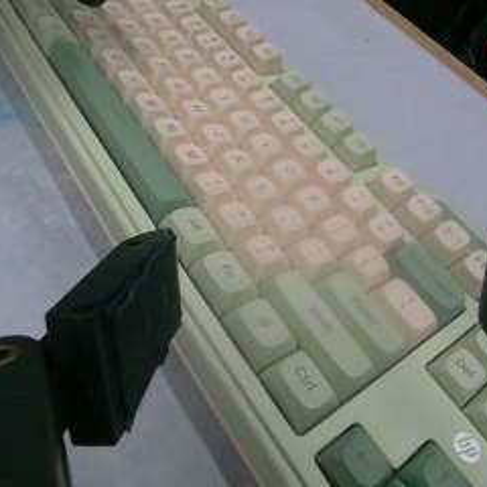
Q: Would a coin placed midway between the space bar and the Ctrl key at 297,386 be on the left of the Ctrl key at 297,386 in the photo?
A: yes
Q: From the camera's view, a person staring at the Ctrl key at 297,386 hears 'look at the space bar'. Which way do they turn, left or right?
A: left
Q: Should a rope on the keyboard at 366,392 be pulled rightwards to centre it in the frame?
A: no
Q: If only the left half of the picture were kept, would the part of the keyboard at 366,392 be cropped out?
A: yes
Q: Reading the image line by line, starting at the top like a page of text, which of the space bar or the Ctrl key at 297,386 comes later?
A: the Ctrl key
